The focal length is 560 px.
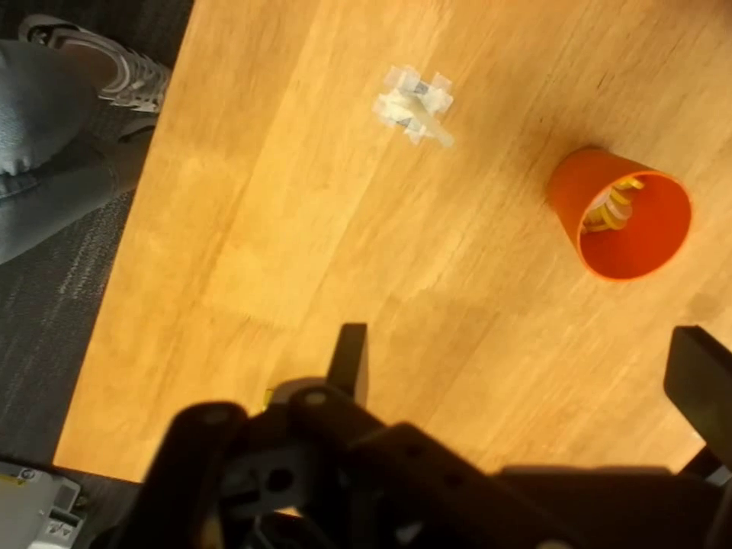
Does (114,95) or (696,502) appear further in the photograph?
(114,95)

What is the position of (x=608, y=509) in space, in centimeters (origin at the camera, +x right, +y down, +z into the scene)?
(3.8, 3.7, 8.4)

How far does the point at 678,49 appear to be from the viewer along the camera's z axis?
37.1 cm

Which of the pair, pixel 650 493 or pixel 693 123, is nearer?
pixel 650 493

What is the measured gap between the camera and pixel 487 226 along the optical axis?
1.410ft

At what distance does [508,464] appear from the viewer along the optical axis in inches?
22.46

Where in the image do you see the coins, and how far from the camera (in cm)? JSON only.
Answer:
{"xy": [613, 211], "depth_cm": 38.6}

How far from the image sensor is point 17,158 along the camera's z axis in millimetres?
510

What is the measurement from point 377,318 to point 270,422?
351mm

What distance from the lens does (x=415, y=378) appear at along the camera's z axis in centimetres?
50.1

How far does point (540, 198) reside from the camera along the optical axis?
1.379 ft

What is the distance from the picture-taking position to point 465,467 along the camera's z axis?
3.43 inches

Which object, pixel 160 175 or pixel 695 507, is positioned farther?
pixel 160 175

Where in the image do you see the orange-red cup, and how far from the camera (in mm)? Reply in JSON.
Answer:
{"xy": [659, 222], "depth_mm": 367}

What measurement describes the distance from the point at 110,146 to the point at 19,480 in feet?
3.60

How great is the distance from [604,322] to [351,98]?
0.29 metres

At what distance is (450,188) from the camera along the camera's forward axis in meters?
0.41

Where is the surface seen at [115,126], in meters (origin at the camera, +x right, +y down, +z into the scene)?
(-0.457, -0.271, 1.070)

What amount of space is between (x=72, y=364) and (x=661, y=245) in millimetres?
1329
